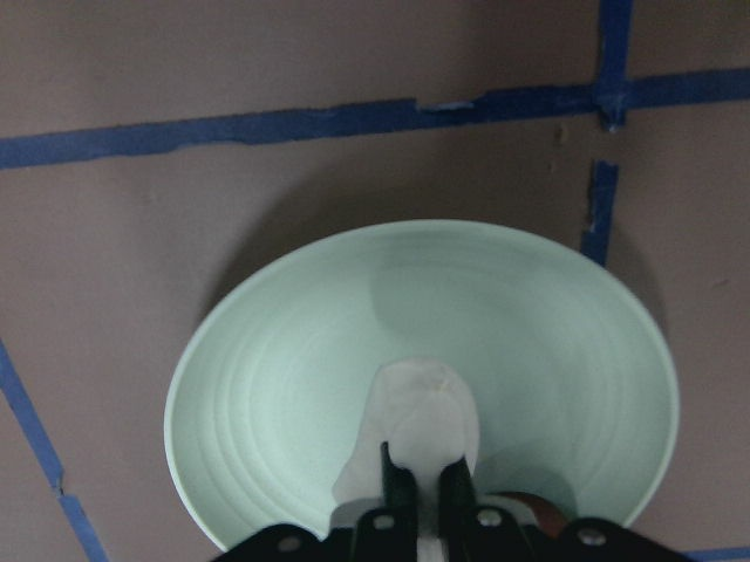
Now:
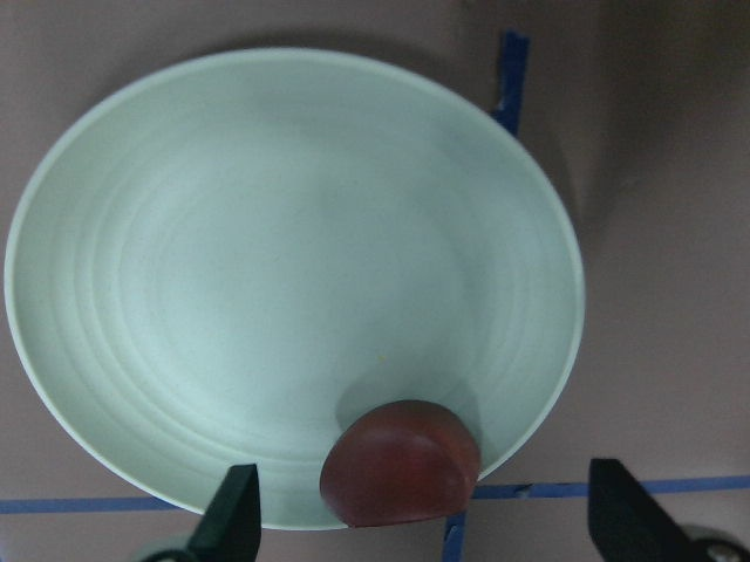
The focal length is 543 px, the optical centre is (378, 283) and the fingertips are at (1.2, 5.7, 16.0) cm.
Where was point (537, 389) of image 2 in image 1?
[634, 479]
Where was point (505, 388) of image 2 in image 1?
[601, 477]
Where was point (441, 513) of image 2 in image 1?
out of view
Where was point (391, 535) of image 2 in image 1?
out of view
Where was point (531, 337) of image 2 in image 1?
[627, 433]
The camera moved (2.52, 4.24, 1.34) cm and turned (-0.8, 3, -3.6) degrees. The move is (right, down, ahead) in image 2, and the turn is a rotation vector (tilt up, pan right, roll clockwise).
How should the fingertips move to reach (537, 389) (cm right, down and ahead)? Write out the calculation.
Same point in image 1: (634, 479)
Lens distortion: small
Corrected for the turn = (634, 479) rotated by (0.8, -3, 3.6) degrees = (587, 481)
Disparity in y = 481 - 389 = 92 px
Pixels from centre = 481 - 283 = 198 px
Depth = (focal length * move down - pixels from centre * move ahead) / disparity = (543 * 4.24 - 198 * 1.34) / 92 = (2302.32 - 265.32) / 92 = 2037 / 92 = 22.1 cm
Right of the camera = (x - centre x) * depth / focal length = (537 - 378) * 22.1 / 543 = 6.5 cm
Down from the camera = (y - centre y) * depth / focal length = (389 - 283) * 22.1 / 543 = 4.3 cm
Offset = (right, down, depth) - fingertips = (6.5, 4.3, 22.1) - (1.2, 5.7, 16.0) = (5.3, -1.4, 6.1) cm
Would the fingertips close on that exact spot? no
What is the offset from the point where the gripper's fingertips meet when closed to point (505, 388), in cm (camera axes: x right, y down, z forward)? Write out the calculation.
Same point in image 1: (601, 477)
Lens distortion: small
Corrected for the turn = (601, 477) rotated by (0.8, -3, 3.6) degrees = (555, 477)
Disparity in y = 477 - 388 = 89 px
Pixels from centre = 477 - 283 = 194 px
Depth = (focal length * move down - pixels from centre * move ahead) / disparity = (543 * 4.24 - 194 * 1.34) / 89 = (2302.32 - 259.96) / 89 = 2042.36 / 89 = 22.9 cm
Right of the camera = (x - centre x) * depth / focal length = (505 - 378) * 22.9 / 543 = 5.4 cm
Down from the camera = (y - centre y) * depth / focal length = (388 - 283) * 22.9 / 543 = 4.4 cm
Offset = (right, down, depth) - fingertips = (5.4, 4.4, 22.9) - (1.2, 5.7, 16.0) = (4.2, -1.3, 6.9) cm
Would the fingertips close on that exact spot? no
